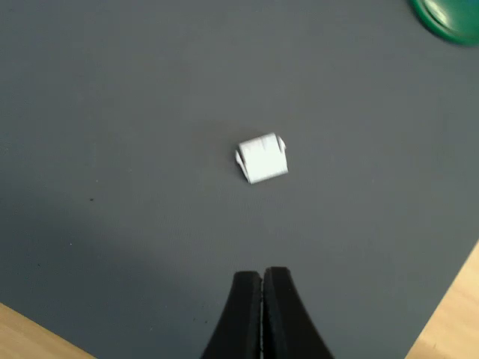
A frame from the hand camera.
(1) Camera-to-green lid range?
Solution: 0.299 meters
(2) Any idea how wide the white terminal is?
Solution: 0.029 meters
